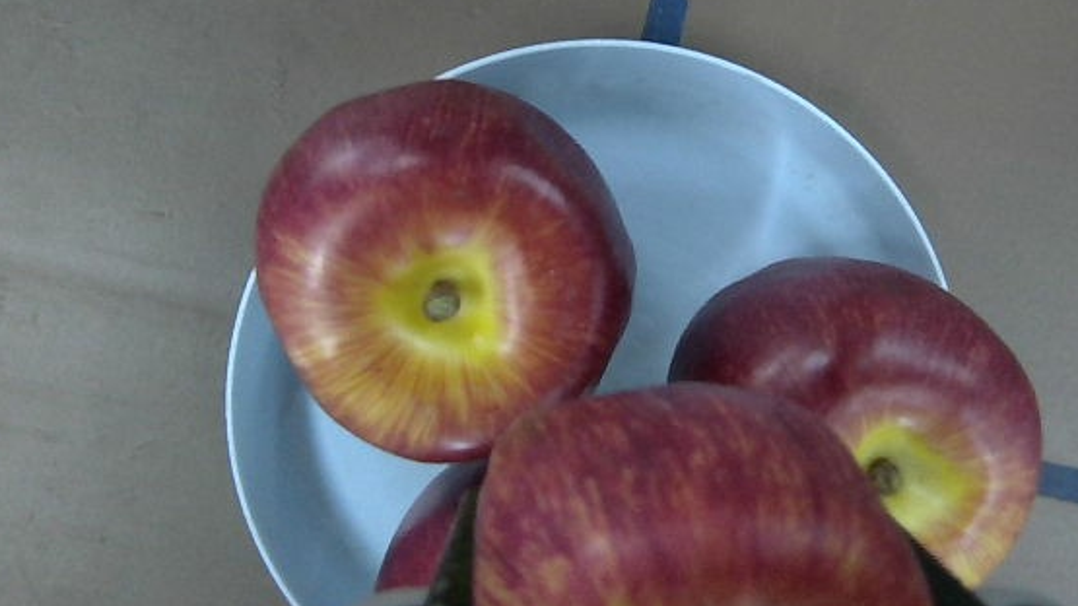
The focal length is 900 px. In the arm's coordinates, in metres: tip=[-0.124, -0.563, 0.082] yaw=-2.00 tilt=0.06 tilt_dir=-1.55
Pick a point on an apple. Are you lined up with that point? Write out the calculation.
Apple: at (698, 529)
Where the gripper would land: (633, 402)
Gap right in the picture ≈ -0.002 m
Gap up in the picture ≈ 0.024 m, ignoring height (the point only appears below the landing spot because of the viewpoint)
Picture right, in the arm's axes = (cos(yaw), sin(yaw)) = (cos(-2.00), sin(-2.00)) = (-0.416, -0.909)
Picture up, in the arm's axes = (-sin(yaw), cos(yaw)) = (0.909, -0.416)
Move = gap right × picture right + gap up × picture up = -0.002 × (-0.416, -0.909) + 0.024 × (0.909, -0.416) = (0.023, -0.008) m
Target = tip + move = (-0.124, -0.563) + (0.023, -0.008) = (-0.101, -0.571) m
Distance to move = √(0.023² + (-0.008)²) = 0.024 m
Lined up (within 0.02 m)? 0.024 ≥ 0.02, so no
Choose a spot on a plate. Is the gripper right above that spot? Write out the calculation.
Plate: at (756, 138)
Where the gripper would land: (633, 402)
Gap right in the picture ≈ 0.032 m
Gap up in the picture ≈ 0.071 m
Picture right, in the arm's axes = (cos(yaw), sin(yaw)) = (cos(-2.00), sin(-2.00)) = (-0.416, -0.909)
Picture up, in the arm's axes = (-sin(yaw), cos(yaw)) = (0.909, -0.416)
Move = gap right × picture right + gap up × picture up = 0.032 × (-0.416, -0.909) + 0.071 × (0.909, -0.416) = (0.051, -0.059) m
Target = tip + move = (-0.124, -0.563) + (0.051, -0.059) = (-0.073, -0.622) m
Distance to move = √(0.051² + (-0.059)²) = 0.078 m
Lined up (within 0.02 m)? 0.078 ≥ 0.02, so no
